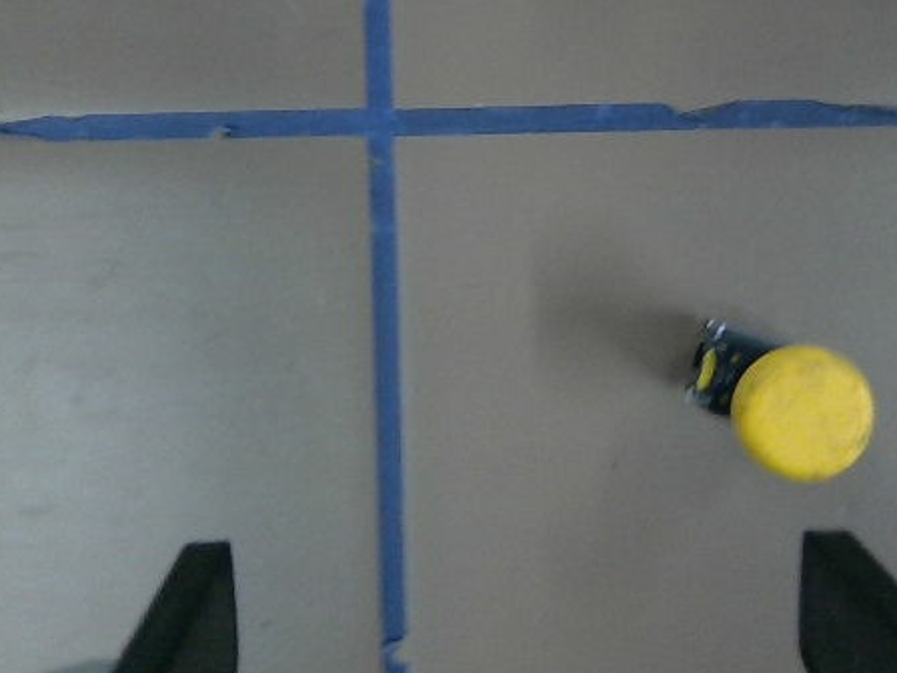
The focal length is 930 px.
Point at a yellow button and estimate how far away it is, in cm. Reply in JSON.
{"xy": [801, 403], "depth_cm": 26.1}
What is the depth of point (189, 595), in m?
0.128
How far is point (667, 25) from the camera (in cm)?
33.4
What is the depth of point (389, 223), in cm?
34.8
